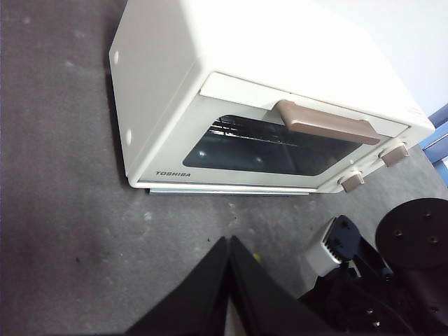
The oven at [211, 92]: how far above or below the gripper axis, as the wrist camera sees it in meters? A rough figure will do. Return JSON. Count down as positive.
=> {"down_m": -0.04}
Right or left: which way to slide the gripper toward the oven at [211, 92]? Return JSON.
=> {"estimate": "left"}
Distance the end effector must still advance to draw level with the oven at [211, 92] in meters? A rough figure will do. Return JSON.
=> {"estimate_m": 0.14}
